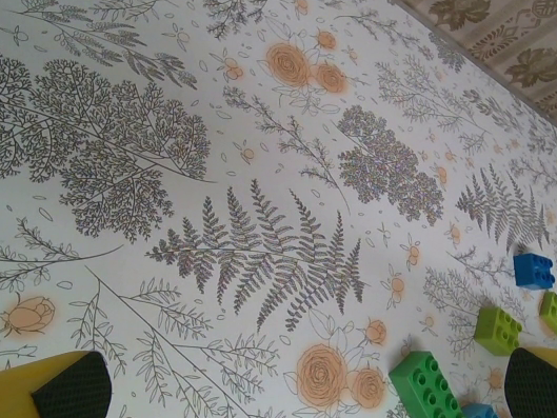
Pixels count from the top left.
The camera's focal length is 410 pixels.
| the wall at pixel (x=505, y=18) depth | 46.4 centimetres |
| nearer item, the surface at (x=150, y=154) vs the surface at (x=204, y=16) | the surface at (x=150, y=154) |
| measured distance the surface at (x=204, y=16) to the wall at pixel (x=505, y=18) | 36.2 centimetres |
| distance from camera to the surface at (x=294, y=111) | 32.4 centimetres |
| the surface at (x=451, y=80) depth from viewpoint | 44.5 centimetres |
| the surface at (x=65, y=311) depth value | 21.4 centimetres |
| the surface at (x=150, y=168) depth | 25.6 centimetres |
